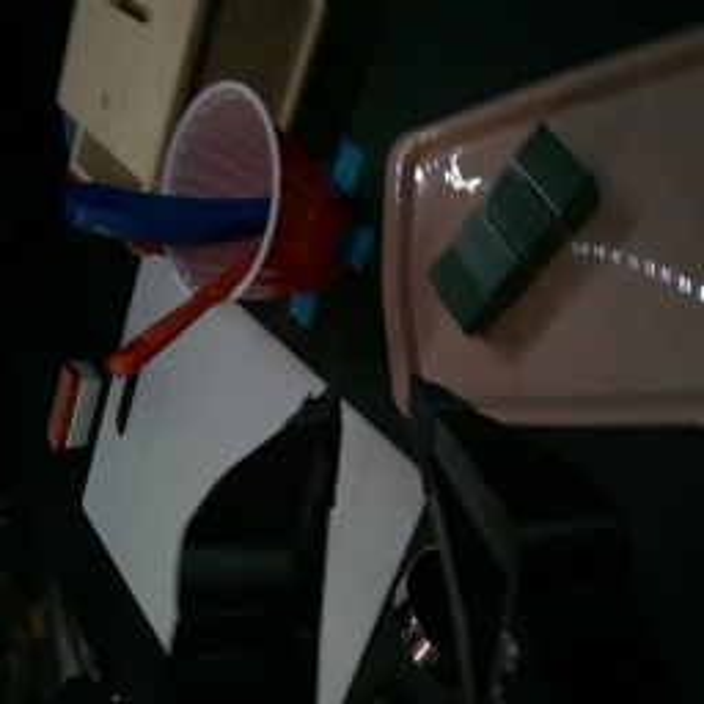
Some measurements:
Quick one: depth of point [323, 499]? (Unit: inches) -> It's 4.3 in away.
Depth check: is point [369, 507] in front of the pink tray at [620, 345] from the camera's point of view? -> No
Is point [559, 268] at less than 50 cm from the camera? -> Yes
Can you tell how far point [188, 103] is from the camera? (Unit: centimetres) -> Roughly 29.3 cm from the viewpoint.
